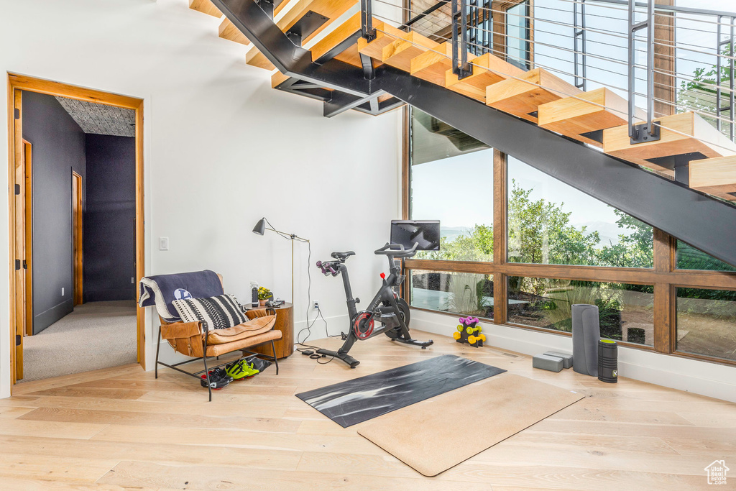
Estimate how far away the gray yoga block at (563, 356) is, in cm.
334.4
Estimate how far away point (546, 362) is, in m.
3.29
